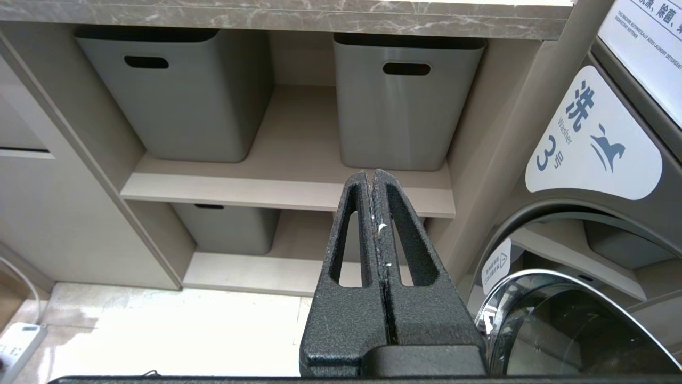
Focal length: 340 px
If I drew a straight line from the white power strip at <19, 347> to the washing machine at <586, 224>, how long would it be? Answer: Approximately 1309 mm.
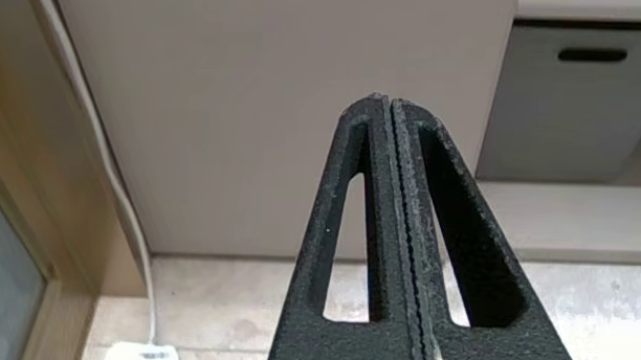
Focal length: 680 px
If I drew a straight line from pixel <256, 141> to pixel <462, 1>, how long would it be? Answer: Approximately 285 mm.
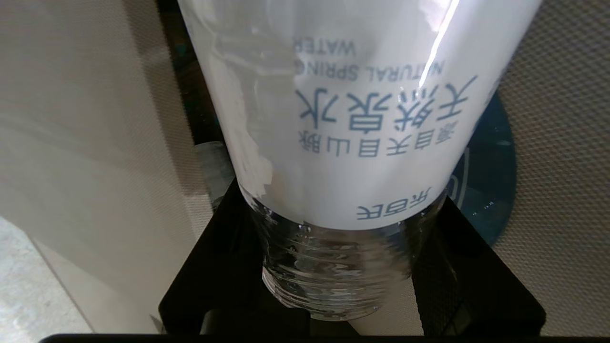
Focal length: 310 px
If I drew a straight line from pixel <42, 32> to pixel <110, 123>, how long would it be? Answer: Approximately 55 mm.
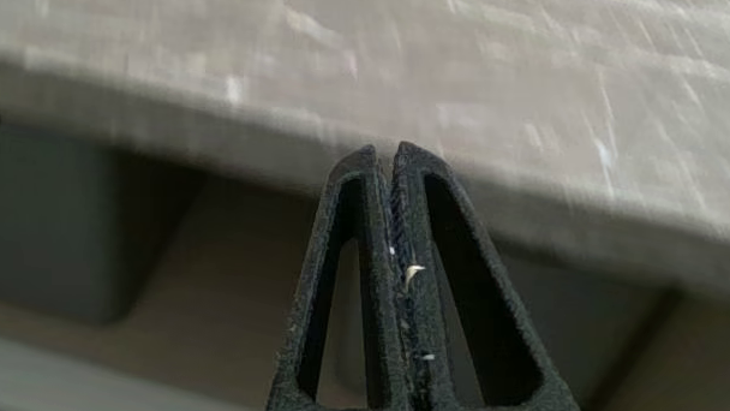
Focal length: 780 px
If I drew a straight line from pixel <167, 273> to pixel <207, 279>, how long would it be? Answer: Approximately 43 mm.
